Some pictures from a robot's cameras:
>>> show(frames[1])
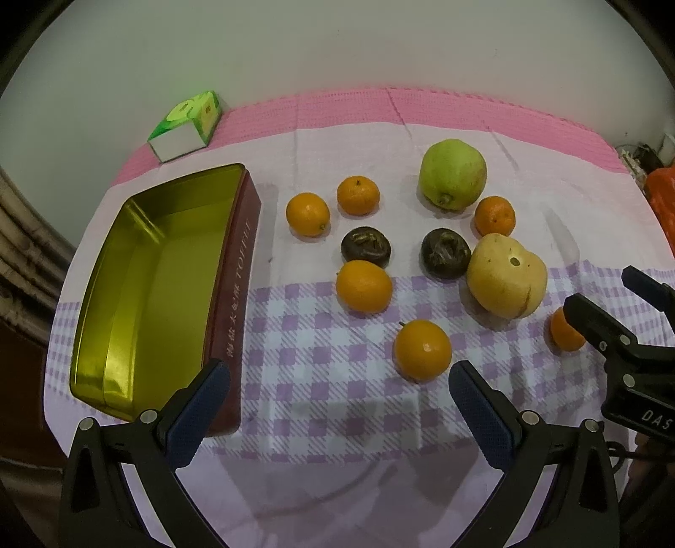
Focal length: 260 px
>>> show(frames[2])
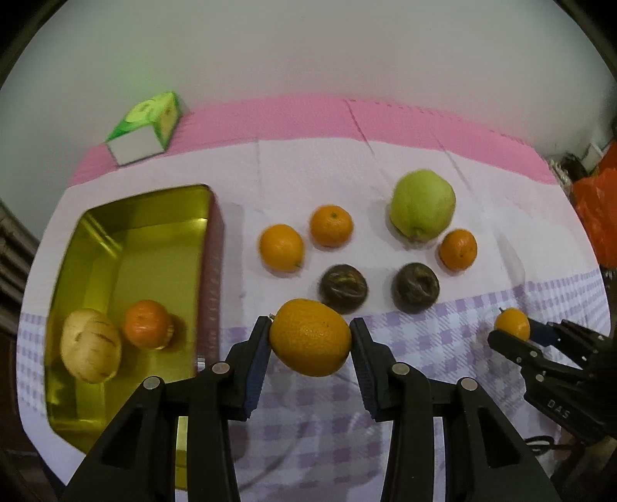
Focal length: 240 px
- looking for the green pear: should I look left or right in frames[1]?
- right
